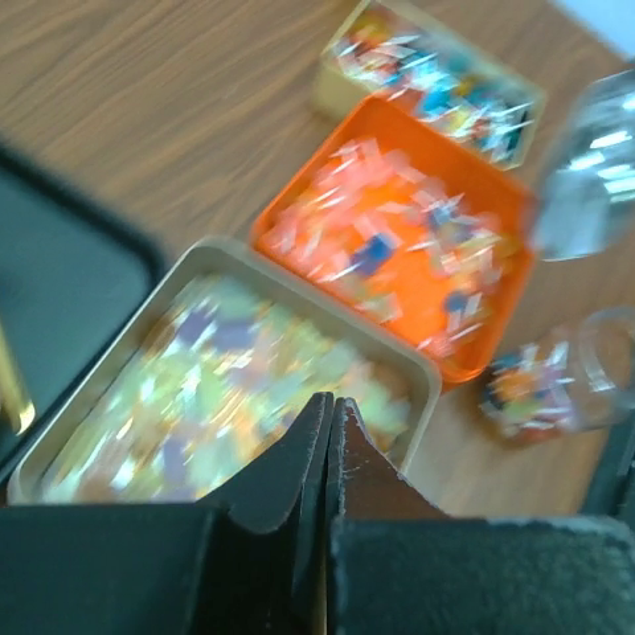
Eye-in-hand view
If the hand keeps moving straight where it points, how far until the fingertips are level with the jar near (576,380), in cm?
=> That'd be 10.8 centimetres.
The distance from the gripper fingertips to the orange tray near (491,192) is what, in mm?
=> 348 millimetres in a straight line.
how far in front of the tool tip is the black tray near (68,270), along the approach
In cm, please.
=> 17.6 centimetres along the approach axis.
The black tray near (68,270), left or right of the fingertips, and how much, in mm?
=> 189 millimetres to the left, more or less.
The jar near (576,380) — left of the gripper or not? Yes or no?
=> no
